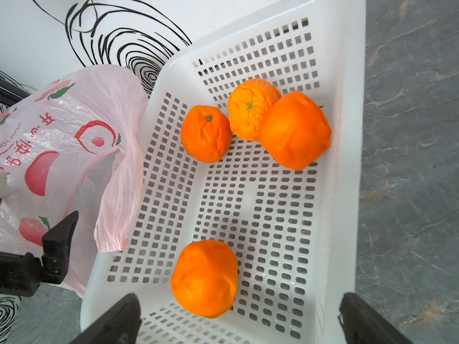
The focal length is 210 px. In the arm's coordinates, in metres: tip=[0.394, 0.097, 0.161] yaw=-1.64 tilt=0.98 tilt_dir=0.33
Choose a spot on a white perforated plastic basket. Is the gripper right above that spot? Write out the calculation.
White perforated plastic basket: pixel (283, 214)
Where the gripper would land: (316, 291)
Offset right in the picture ≈ -0.028 m
Offset up in the picture ≈ 0.080 m
Picture right, in the arm's axes = (cos(yaw), sin(yaw)) = (cos(-1.64), sin(-1.64)) = (-0.069, -0.998)
Picture up, in the arm's axes = (-sin(yaw), cos(yaw)) = (0.998, -0.069)
Move = offset right × picture right + offset up × picture up = -0.028 × (-0.069, -0.998) + 0.080 × (0.998, -0.069) = (0.082, 0.022) m
Target = tip + move = (0.394, 0.097) + (0.082, 0.022) = (0.476, 0.119) m
Length of the move = √(0.082² + 0.022²) = 0.085 m
Lined up (within 0.02 m)? 0.085 ≥ 0.02, so no
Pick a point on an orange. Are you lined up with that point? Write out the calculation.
Orange: pixel (205, 273)
Where the gripper would land: (316, 291)
Offset right in the picture ≈ -0.089 m
Offset up in the picture ≈ 0.015 m
Picture right, in the arm's axes = (cos(yaw), sin(yaw)) = (cos(-1.64), sin(-1.64)) = (-0.069, -0.998)
Picture up, in the arm's axes = (-sin(yaw), cos(yaw)) = (0.998, -0.069)
Move = offset right × picture right + offset up × picture up = -0.089 × (-0.069, -0.998) + 0.015 × (0.998, -0.069) = (0.021, 0.088) m
Target = tip + move = (0.394, 0.097) + (0.021, 0.088) = (0.415, 0.185) m
Length of the move = √(0.021² + 0.088²) = 0.090 m
Lined up (within 0.02 m)? 0.090 ≥ 0.02, so no
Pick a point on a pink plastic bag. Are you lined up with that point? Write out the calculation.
Pink plastic bag: pixel (53, 139)
Where the gripper would land: (316, 291)
Offset right in the picture ≈ -0.290 m
Offset up in the picture ≈ 0.171 m
Picture right, in the arm's axes = (cos(yaw), sin(yaw)) = (cos(-1.64), sin(-1.64)) = (-0.069, -0.998)
Picture up, in the arm's axes = (-sin(yaw), cos(yaw)) = (0.998, -0.069)
Move = offset right × picture right + offset up × picture up = -0.290 × (-0.069, -0.998) + 0.171 × (0.998, -0.069) = (0.191, 0.278) m
Target = tip + move = (0.394, 0.097) + (0.191, 0.278) = (0.585, 0.375) m
Length of the move = √(0.191² + 0.278²) = 0.337 m
Lined up (within 0.02 m)? 0.337 ≥ 0.02, so no
